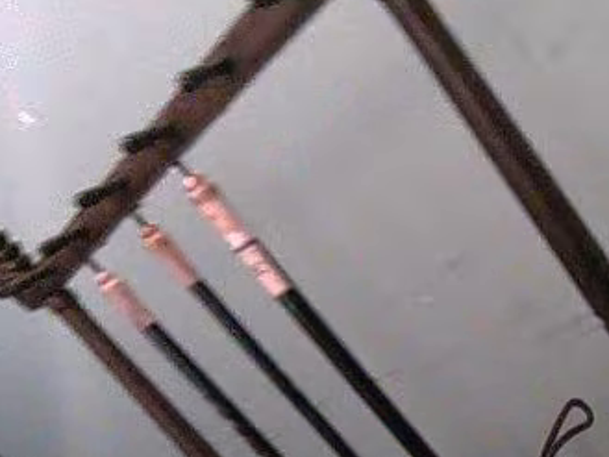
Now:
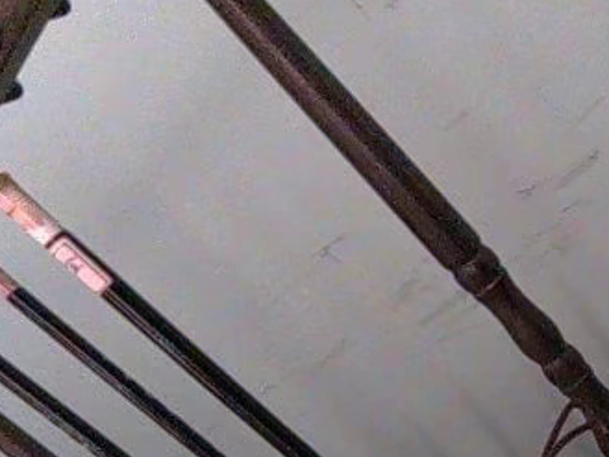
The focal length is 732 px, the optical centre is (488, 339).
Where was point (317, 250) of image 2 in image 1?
[445, 263]
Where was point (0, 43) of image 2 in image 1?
[232, 76]
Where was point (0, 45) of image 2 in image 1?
[231, 77]
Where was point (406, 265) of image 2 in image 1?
[527, 287]
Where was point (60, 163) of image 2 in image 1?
[220, 156]
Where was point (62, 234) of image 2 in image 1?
[252, 241]
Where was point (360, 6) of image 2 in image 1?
[526, 50]
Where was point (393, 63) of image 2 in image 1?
[549, 105]
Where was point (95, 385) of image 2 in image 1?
[212, 356]
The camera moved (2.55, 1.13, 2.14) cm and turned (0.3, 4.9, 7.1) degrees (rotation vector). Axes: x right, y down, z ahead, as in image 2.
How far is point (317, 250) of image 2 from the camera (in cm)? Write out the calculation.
Same point in image 1: (445, 263)
Lens distortion: small
Corrected for the turn = (445, 263) rotated by (-0.3, -4.9, -7.1) degrees = (373, 276)
Shift in x = 373 - 317 = 56 px
Pixels from centre = 373 - 488 = -115 px
Depth = (focal length * move right - pixels from centre * move ahead) / shift = (732 * 2.55 - (-115) * 2.14) / 56 = (1866.6 - (-246.1)) / 56 = 2112.7 / 56 = 37.7 cm
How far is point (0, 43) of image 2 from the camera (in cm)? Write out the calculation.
Same point in image 1: (232, 76)
Lens distortion: small
Corrected for the turn = (232, 76) rotated by (-0.3, -4.9, -7.1) degrees = (128, 110)
Shift in x = 128 - 0 = 128 px
Pixels from centre = 128 - 488 = -360 px
Depth = (focal length * move right - pixels from centre * move ahead) / shift = (732 * 2.55 - (-360) * 2.14) / 128 = (1866.6 - (-770.4)) / 128 = 2637 / 128 = 20.6 cm
